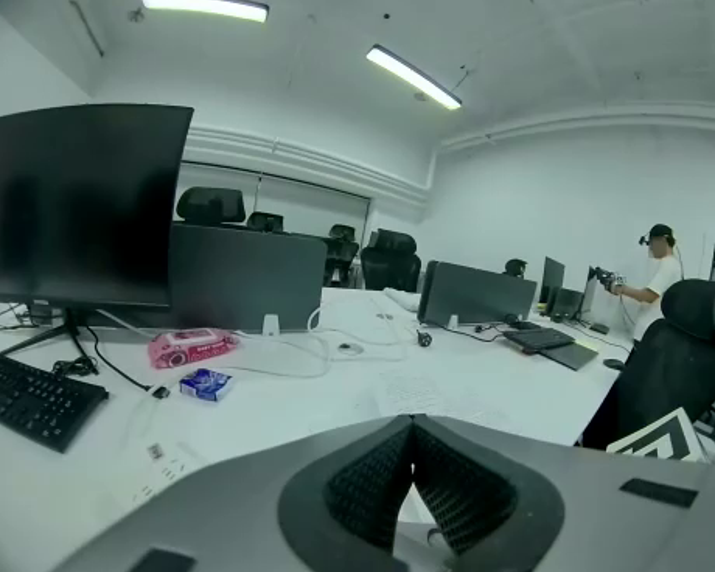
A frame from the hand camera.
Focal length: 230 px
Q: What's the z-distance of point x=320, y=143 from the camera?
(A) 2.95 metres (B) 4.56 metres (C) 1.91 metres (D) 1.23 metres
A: A
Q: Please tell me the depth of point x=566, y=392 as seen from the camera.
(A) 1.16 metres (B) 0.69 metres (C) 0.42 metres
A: C
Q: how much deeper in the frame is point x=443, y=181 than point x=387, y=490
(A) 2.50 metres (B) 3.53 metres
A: B
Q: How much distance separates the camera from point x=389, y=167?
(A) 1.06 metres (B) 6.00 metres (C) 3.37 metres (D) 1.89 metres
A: C
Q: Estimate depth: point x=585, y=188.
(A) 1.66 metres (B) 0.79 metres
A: A
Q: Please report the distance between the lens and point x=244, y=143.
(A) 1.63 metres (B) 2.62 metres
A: B
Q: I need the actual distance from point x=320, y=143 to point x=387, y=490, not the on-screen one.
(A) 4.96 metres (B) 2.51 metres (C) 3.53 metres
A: C
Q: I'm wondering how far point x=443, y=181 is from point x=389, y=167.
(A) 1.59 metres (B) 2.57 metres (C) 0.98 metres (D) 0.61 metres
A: C
